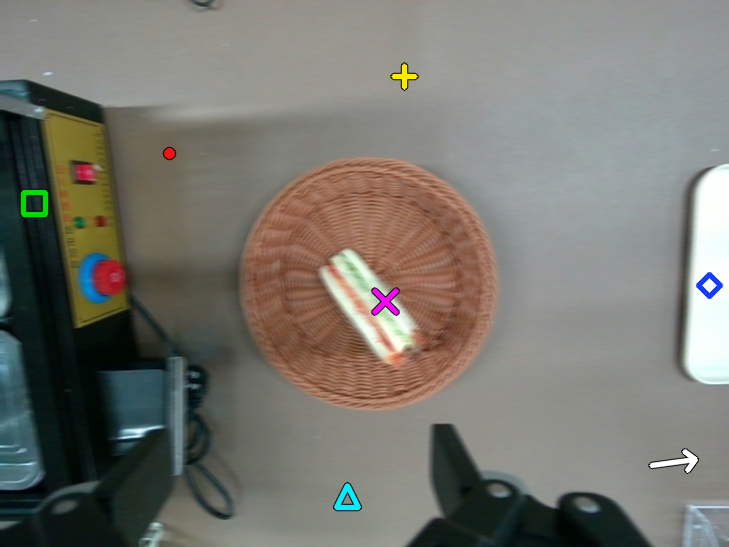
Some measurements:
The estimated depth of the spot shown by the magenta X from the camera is 47.0 cm.
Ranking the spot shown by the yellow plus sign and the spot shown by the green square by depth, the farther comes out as the spot shown by the yellow plus sign.
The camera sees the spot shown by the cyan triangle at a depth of 61.4 cm.
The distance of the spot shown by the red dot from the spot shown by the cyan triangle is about 51.5 cm.
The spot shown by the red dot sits 55.1 cm from the camera.
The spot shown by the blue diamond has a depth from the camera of 52.7 cm.
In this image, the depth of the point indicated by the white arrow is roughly 56.7 cm.
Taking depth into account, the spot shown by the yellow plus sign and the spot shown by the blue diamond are 44.0 cm apart.
